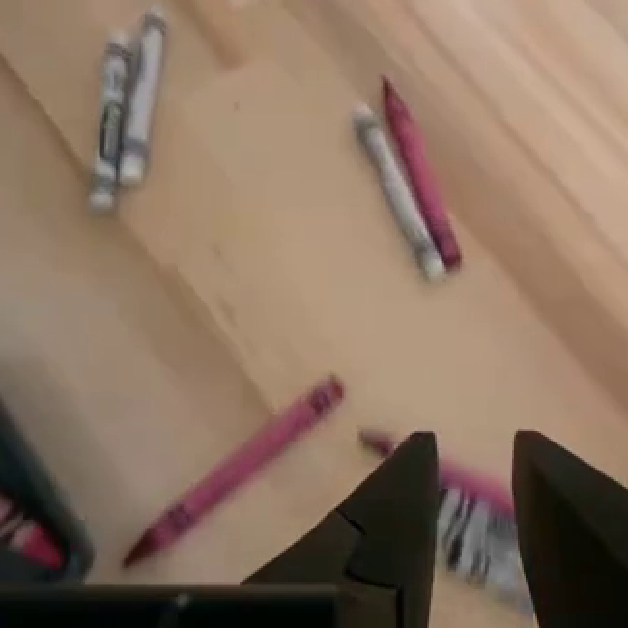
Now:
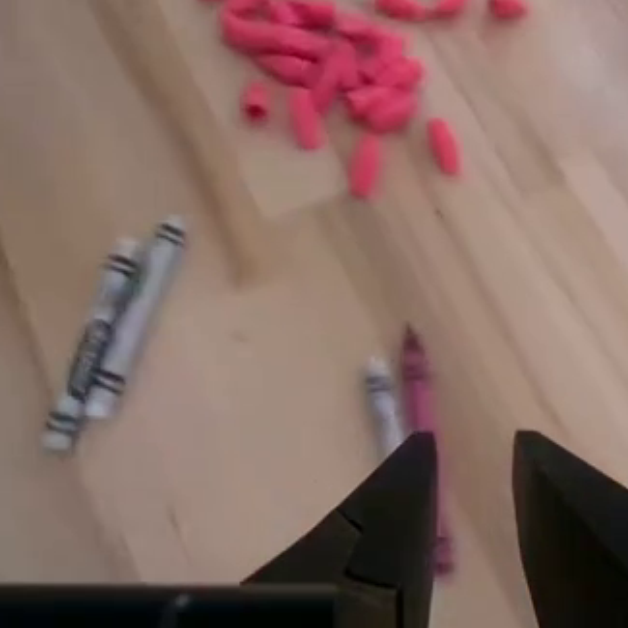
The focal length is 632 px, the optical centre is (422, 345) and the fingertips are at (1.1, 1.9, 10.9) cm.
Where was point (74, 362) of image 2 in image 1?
[101, 133]
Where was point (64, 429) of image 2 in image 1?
[107, 190]
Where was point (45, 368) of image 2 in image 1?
[68, 145]
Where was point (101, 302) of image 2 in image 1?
[111, 87]
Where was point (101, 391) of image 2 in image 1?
[130, 155]
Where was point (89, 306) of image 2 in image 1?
[102, 92]
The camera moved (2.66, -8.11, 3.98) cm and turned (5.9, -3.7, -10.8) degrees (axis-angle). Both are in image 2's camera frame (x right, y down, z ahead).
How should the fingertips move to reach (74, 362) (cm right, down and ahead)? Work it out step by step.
Same point in image 1: (101, 133)
Lens distortion: small
Corrected for the turn = (101, 133) rotated by (-5.9, 3.7, 10.8) degrees = (196, 159)
Disparity in y = 159 - 362 = -203 px
Pixels from centre = 159 - 345 = -186 px
Depth = (focal length * move down - pixels from centre * move ahead) / disparity = (632 * (-8.11) - (-186) * 3.98) / (-203) = (-5125.52 - (-740.28)) / (-203) = -4385.24 / (-203) = 21.6 cm
Right of the camera = (x - centre x) * depth / focal length = (74 - 422) * 21.6 / 632 = -11.9 cm
Down from the camera = (y - centre y) * depth / focal length = (362 - 345) * 21.6 / 632 = 0.6 cm
Offset = (right, down, depth) - fingertips = (-11.9, 0.6, 21.6) - (1.1, 1.9, 10.9) = (-13.0, -1.3, 10.7) cm
Would closing now pinch that exact spot? no
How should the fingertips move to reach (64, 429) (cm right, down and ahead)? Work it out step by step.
Same point in image 1: (107, 190)
Lens distortion: small
Corrected for the turn = (107, 190) rotated by (-5.9, 3.7, 10.8) degrees = (189, 211)
Disparity in y = 211 - 429 = -218 px
Pixels from centre = 211 - 345 = -134 px
Depth = (focal length * move down - pixels from centre * move ahead) / disparity = (632 * (-8.11) - (-134) * 3.98) / (-218) = (-5125.52 - (-533.32)) / (-218) = -4592.2 / (-218) = 21.1 cm
Right of the camera = (x - centre x) * depth / focal length = (64 - 422) * 21.1 / 632 = -12.0 cm
Down from the camera = (y - centre y) * depth / focal length = (429 - 345) * 21.1 / 632 = 2.8 cm
Offset = (right, down, depth) - fingertips = (-12.0, 2.8, 21.1) - (1.1, 1.9, 10.9) = (-13.1, 0.9, 10.2) cm
Would closing now pinch that exact spot? no
